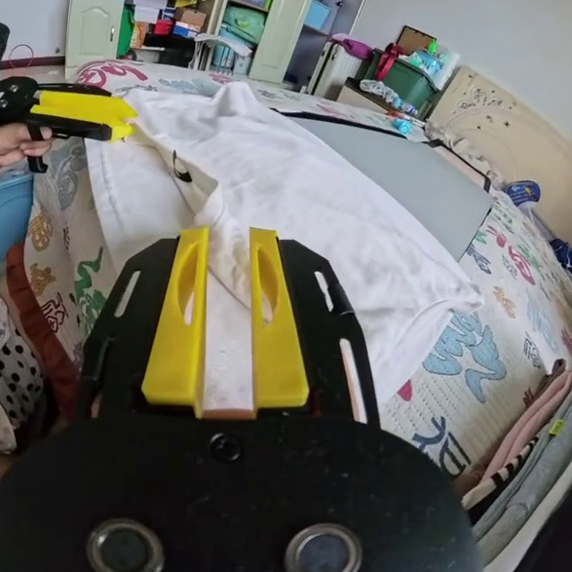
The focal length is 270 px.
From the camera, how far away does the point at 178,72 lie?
0.61 m

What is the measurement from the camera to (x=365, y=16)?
200.4cm

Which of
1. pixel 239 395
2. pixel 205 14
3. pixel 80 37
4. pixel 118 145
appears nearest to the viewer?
pixel 239 395

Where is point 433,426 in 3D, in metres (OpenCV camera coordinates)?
(0.155, 0.146, 0.252)

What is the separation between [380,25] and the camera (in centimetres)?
197.3

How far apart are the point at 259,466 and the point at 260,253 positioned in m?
0.07

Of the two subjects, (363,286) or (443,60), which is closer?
(363,286)

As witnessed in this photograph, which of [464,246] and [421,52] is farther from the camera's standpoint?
[421,52]

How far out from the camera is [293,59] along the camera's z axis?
8.744 ft

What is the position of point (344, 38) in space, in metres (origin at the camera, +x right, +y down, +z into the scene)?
(0.693, -2.271, 1.933)

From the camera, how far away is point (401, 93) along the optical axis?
1.87 m

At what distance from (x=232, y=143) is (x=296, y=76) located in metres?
3.49

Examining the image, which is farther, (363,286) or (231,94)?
(231,94)

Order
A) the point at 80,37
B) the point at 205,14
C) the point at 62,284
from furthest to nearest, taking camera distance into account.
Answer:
the point at 205,14 > the point at 80,37 > the point at 62,284

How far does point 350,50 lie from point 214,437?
2940 millimetres

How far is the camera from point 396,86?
1.87 meters

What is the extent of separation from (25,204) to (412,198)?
3.189 ft

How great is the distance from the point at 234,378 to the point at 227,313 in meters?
0.05

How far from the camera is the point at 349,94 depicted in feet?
6.45

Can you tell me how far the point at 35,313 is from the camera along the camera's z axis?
381 mm

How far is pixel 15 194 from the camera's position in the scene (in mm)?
452

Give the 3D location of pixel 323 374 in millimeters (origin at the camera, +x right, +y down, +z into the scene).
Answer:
(10, 23, 71)
